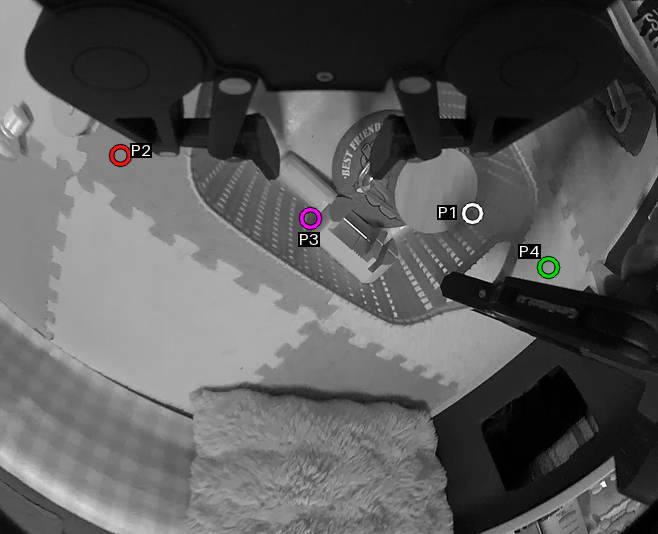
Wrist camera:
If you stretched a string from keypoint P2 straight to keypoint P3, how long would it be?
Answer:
around 17.1 cm
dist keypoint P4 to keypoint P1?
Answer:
around 20.9 cm
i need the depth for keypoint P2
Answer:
around 20.8 cm
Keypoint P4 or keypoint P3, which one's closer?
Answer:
keypoint P3
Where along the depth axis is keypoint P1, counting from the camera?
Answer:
around 21.6 cm
